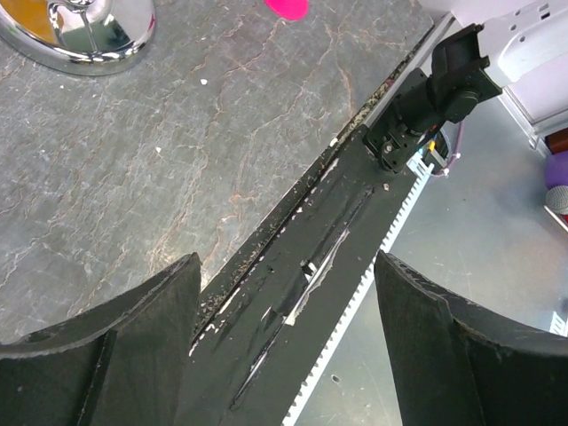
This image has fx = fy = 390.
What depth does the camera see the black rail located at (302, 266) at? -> ~41.8 cm
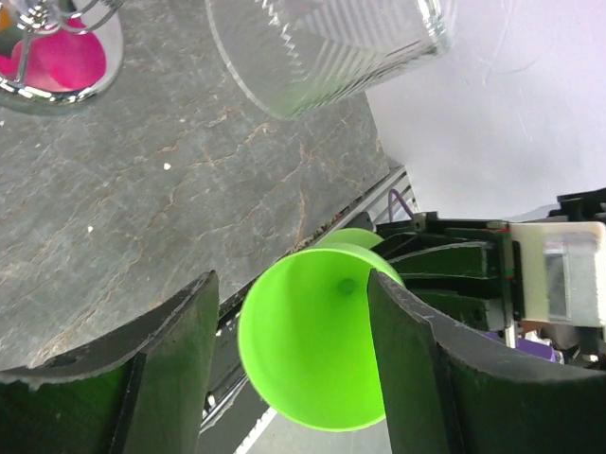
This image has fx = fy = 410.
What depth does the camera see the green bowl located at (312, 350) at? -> ~21.7 cm
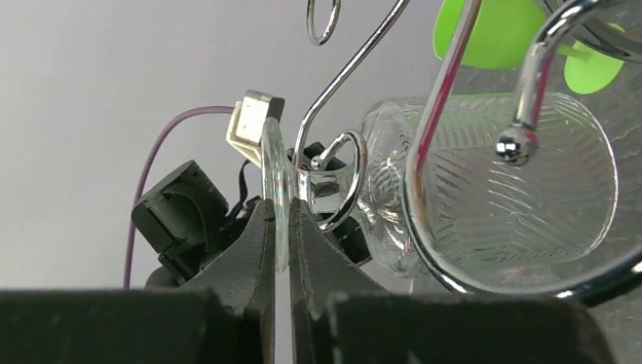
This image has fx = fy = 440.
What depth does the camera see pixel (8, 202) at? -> ~64.6 cm
